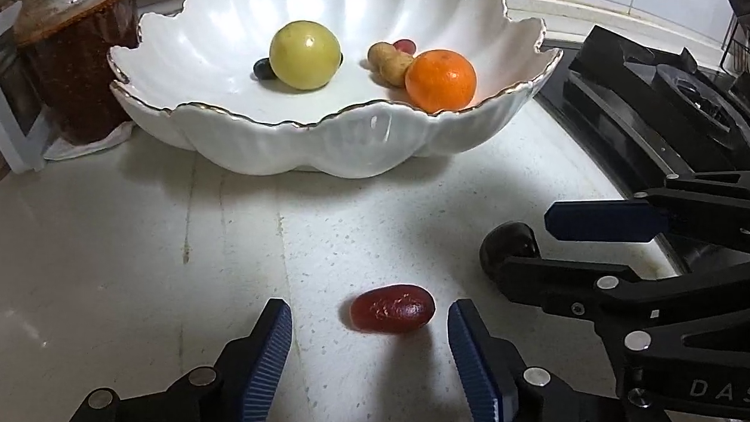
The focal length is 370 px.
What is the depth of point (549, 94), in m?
0.27
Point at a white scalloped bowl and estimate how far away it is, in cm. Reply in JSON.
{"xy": [190, 88], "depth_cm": 22.7}
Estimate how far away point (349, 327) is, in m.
0.14
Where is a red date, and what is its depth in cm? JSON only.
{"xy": [399, 307], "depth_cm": 13.4}
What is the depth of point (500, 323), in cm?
14.3
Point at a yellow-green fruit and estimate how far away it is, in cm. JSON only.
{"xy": [306, 51], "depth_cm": 21.5}
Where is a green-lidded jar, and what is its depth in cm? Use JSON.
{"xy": [97, 2], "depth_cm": 16.1}
